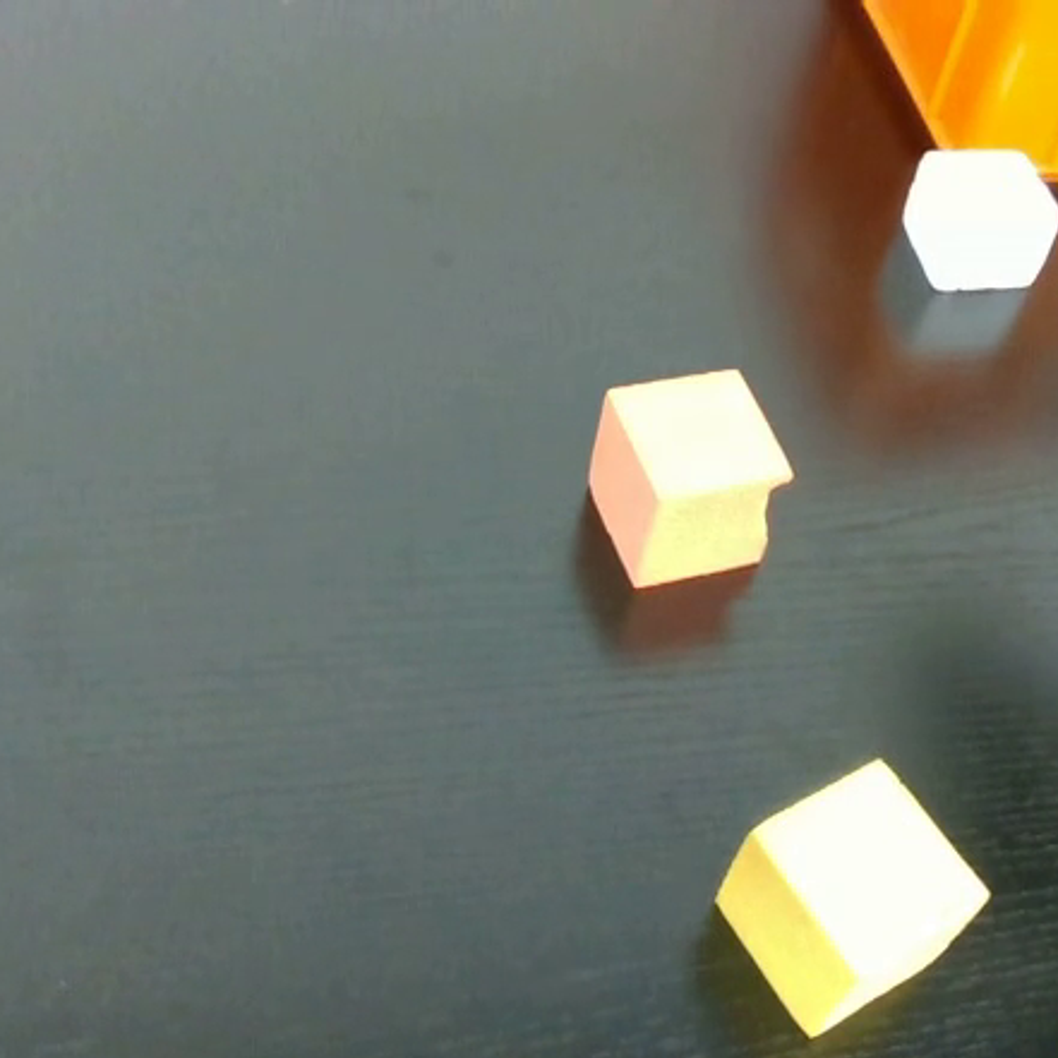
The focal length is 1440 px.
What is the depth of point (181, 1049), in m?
0.29
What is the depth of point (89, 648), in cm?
34.1
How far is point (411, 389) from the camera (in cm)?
40.8
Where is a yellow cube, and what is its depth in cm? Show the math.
Location: (850, 896)
Opposite edges: (752, 956), (941, 830)
Size in pixels = √((941 − 752)² + (956 − 830)²) = 227 px
True size ≈ 5.0 cm
Distance = focal length × true size / size in pixels = 1440 × 5.0 / 227 = 31.7 cm
